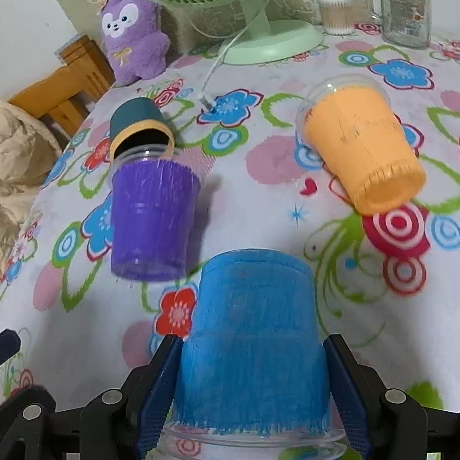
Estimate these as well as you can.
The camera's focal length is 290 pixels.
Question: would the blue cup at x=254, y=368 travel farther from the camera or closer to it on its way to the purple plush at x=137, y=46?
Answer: farther

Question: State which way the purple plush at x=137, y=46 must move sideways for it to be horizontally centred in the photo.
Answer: right

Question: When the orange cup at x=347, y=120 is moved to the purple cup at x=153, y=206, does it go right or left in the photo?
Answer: left

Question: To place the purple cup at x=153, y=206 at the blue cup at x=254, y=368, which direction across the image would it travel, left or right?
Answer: right

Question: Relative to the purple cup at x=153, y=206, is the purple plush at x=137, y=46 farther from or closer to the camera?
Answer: farther

